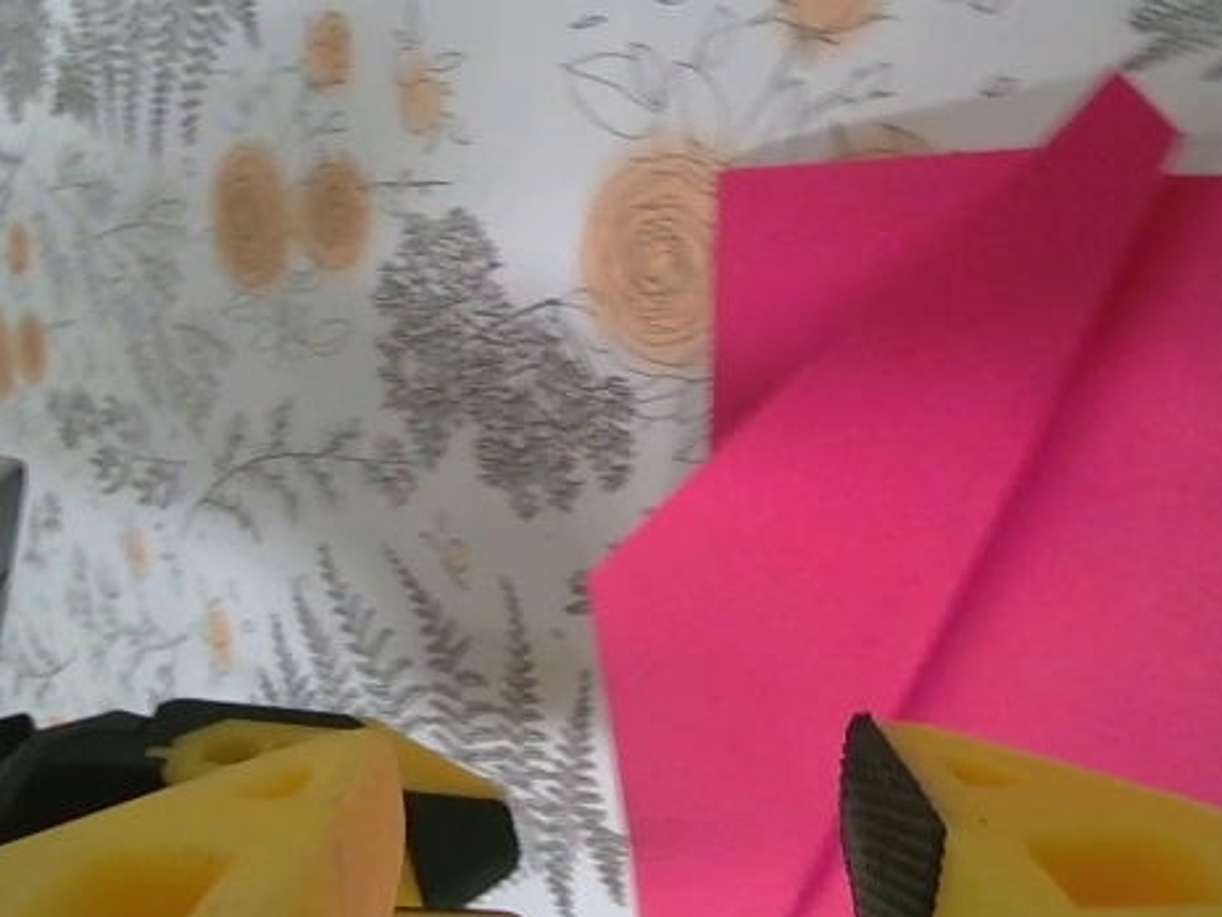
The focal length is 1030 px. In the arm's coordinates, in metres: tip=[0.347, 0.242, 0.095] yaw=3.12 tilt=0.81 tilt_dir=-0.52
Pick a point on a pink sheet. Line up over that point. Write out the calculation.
Pink sheet: at (915, 328)
Where the gripper would land: (987, 580)
Error right in the image ≈ -0.011 m
Error up in the image ≈ 0.037 m
Image right, in the arm's axes = (cos(yaw), sin(yaw)) = (cos(3.12), sin(3.12)) = (-1.000, 0.022)
Image up, in the arm's axes = (-sin(yaw), cos(yaw)) = (-0.022, -1.000)
Move = error right × image right + error up × image up = -0.011 × (-1.000, 0.022) + 0.037 × (-0.022, -1.000) = (0.010, -0.037) m
Target = tip + move = (0.347, 0.242) + (0.010, -0.037) = (0.357, 0.205) m
Distance to move = √(0.010² + (-0.037)²) = 0.038 m
Lined up before the move (within 0.02 m)? 0.038 ≥ 0.02, so no
